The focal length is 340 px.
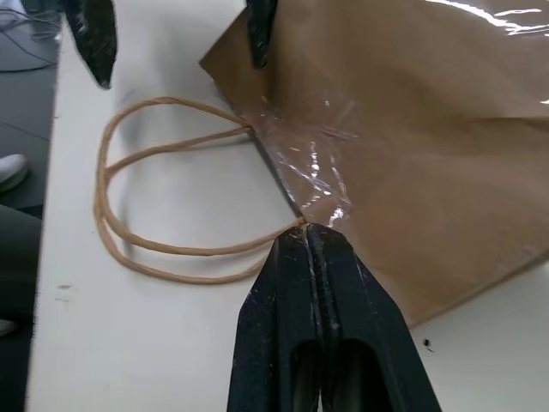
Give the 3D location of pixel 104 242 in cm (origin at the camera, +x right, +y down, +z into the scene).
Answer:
(-7.3, 1.6, 14.7)

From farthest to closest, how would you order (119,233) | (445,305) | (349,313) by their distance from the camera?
1. (119,233)
2. (445,305)
3. (349,313)

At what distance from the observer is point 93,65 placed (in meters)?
0.145

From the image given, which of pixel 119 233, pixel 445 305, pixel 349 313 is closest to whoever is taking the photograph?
pixel 349 313

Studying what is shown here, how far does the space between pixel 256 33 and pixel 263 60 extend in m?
0.011

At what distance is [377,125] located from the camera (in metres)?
0.137

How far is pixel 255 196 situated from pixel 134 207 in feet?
0.191

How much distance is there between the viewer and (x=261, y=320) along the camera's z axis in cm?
6.3

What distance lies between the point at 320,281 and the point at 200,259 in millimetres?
87

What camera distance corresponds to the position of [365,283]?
6.9cm

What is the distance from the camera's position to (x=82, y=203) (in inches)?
6.21

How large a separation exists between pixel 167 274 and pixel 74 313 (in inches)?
1.47

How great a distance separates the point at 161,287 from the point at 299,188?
70 mm

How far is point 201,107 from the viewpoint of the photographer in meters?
0.204

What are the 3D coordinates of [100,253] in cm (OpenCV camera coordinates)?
(-7.3, 2.0, 14.4)

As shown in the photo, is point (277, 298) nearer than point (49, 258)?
Yes

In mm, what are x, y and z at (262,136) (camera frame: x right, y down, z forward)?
(-5, -38, 183)

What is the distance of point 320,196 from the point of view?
140mm

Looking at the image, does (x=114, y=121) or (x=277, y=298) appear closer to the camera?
(x=277, y=298)

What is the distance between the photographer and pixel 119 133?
0.186m

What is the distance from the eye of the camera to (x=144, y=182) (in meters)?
0.170

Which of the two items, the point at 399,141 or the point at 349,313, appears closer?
the point at 349,313

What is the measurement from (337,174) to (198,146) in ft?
0.280
